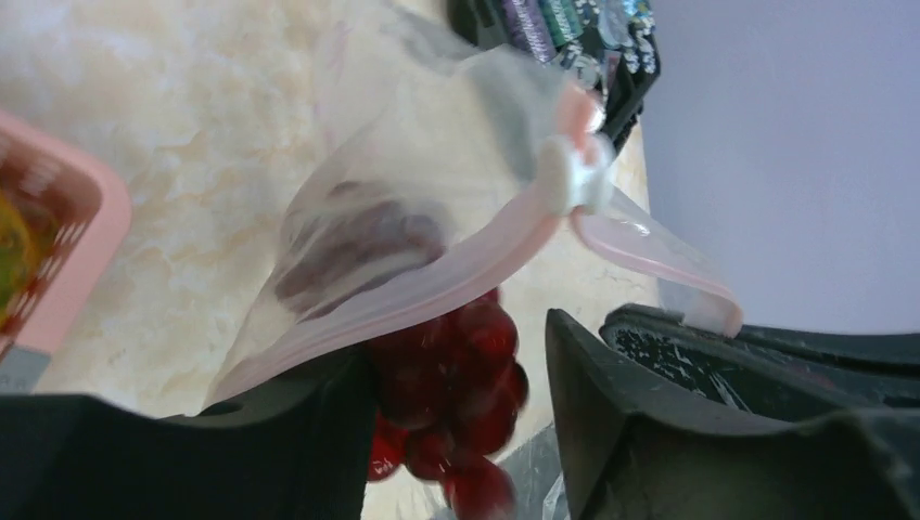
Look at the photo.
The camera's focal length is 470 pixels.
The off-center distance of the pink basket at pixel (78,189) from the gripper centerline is 139 millimetres left.
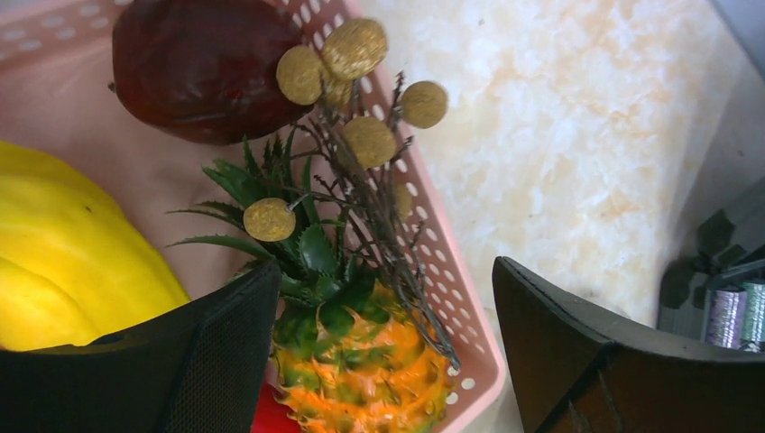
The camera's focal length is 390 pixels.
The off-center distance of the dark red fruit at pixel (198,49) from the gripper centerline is 78 millimetres left.
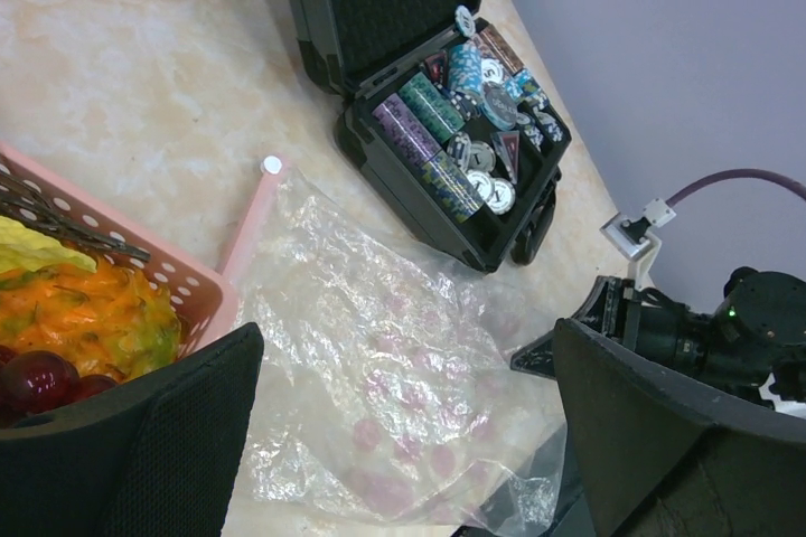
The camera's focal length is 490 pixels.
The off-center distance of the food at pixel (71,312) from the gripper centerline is 147 millimetres left.
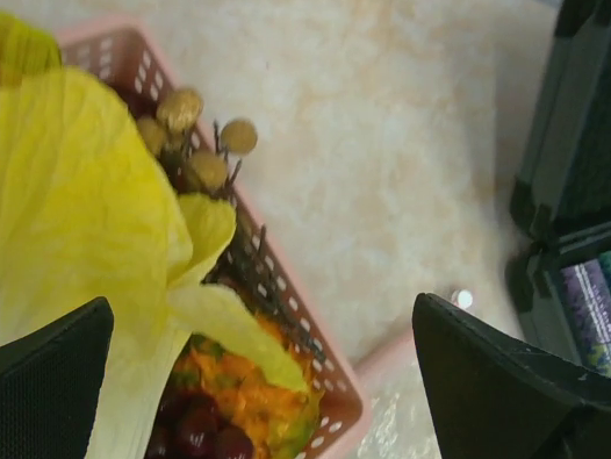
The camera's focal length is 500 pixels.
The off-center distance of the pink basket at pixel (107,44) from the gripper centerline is 96 millimetres left.
